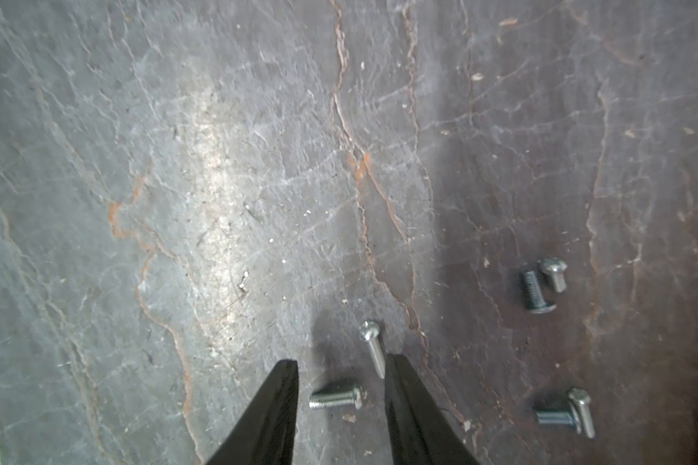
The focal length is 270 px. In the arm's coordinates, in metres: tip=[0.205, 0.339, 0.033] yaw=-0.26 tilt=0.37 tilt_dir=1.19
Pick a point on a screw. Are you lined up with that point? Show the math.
Screw: at (370, 328)
Going straight down, the gripper lands at: (341, 345)
Gap right in the picture: about 0.013 m
Gap up in the picture: about 0.006 m
Picture right, in the arm's axes = (cos(yaw), sin(yaw)) = (cos(-0.26), sin(-0.26)) = (0.966, -0.257)
Picture up, in the arm's axes = (-sin(yaw), cos(yaw)) = (0.257, 0.966)
Move = gap right * picture right + gap up * picture up = 0.013 * (0.966, -0.257) + 0.006 * (0.257, 0.966) = (0.014, 0.002) m
Goal = tip + move = (0.205, 0.339) + (0.014, 0.002) = (0.219, 0.341) m
Length of the move = sqrt(0.014^2 + 0.002^2) = 0.014 m
Lined up (within 0.02 m)? 0.014 < 0.02, so yes
